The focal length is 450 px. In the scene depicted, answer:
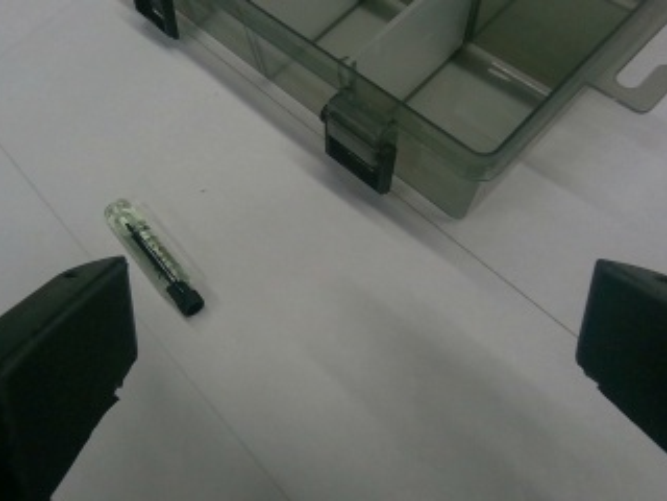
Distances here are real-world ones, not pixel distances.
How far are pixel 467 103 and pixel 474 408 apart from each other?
0.107 m

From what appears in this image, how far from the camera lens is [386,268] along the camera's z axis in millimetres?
152

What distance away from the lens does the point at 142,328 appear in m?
0.151

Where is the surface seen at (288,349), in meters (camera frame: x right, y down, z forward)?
(-0.014, 0.032, 0.145)

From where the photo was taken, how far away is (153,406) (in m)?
0.141

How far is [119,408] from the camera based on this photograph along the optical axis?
142 mm

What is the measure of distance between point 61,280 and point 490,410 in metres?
0.117

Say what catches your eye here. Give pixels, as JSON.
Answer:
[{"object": "small clear vial", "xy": [155, 255]}]

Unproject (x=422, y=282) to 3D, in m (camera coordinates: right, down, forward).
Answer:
(0.029, 0.011, 0.149)

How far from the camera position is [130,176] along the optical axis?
174mm

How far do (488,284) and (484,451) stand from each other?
49 millimetres

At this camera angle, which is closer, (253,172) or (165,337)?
(165,337)

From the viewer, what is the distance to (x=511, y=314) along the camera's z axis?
0.143 meters

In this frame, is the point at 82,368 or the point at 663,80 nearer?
the point at 82,368

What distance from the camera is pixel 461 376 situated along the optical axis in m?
0.137

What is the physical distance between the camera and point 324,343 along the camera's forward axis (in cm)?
14.4

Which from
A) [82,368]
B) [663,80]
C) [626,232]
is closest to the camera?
[82,368]

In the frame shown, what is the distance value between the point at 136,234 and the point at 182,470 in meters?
0.079
